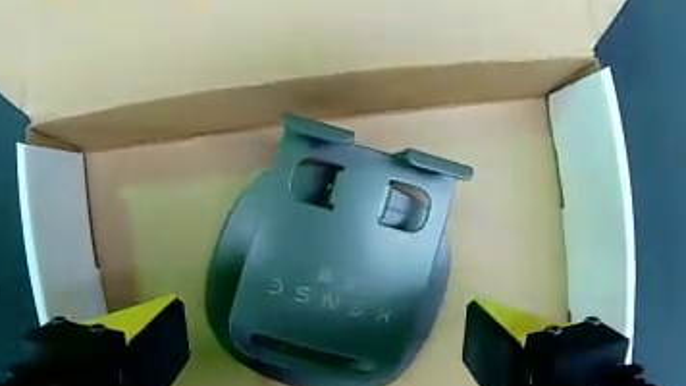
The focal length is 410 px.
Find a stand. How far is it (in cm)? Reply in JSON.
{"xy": [332, 278], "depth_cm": 11.8}
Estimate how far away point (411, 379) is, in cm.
13.5
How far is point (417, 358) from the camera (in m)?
0.14
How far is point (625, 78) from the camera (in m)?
0.15
